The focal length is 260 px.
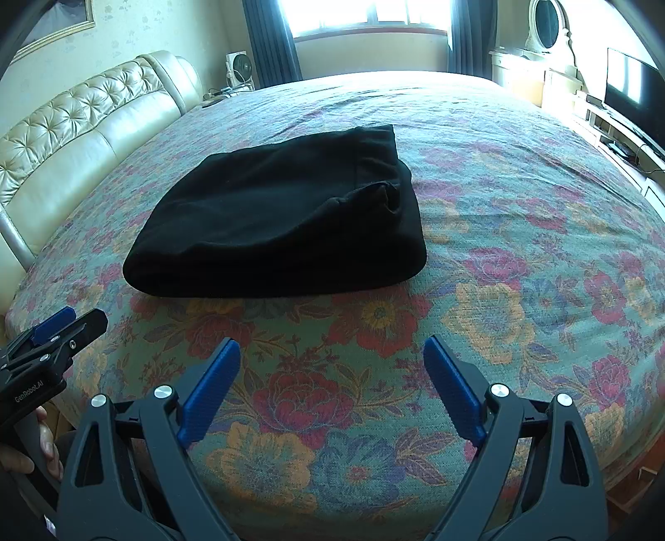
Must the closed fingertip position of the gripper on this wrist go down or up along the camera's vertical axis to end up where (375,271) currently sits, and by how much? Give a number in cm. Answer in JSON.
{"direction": "up", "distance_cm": 3.7}

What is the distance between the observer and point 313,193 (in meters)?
0.23

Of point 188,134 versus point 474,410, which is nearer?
point 474,410

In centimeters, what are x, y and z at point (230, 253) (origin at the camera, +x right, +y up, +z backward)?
(-7.9, 1.4, -18.7)

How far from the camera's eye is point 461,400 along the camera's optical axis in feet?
0.24

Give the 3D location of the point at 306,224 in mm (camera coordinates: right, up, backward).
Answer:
(-19, 35, -184)

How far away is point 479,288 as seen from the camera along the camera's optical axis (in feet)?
0.65

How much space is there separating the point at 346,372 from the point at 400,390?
0.04m

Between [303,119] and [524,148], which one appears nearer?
[524,148]

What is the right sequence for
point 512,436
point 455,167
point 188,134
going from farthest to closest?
point 188,134, point 455,167, point 512,436

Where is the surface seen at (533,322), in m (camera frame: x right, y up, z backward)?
(0.169, -0.043, -0.166)

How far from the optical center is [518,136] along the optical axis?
410 mm

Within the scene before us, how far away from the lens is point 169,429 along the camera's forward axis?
0.05 metres

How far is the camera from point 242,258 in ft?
0.62

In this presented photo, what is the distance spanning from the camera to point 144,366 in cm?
18.8

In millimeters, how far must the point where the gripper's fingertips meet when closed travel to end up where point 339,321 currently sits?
70

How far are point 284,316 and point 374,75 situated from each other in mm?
1372

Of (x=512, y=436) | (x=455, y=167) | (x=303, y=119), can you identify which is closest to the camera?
(x=512, y=436)

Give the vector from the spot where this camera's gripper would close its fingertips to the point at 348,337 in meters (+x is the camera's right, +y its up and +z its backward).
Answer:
(0.010, -0.013, -0.060)

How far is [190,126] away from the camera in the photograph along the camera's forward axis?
922 millimetres

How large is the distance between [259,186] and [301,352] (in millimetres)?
181

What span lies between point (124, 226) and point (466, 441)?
0.62m

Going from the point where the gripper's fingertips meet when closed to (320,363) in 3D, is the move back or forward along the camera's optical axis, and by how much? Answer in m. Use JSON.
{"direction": "forward", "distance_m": 0.050}

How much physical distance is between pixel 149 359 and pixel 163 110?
5.367ft

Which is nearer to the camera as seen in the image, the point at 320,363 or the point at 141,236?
the point at 320,363

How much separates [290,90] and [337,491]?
1.34m

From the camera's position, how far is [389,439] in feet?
0.45
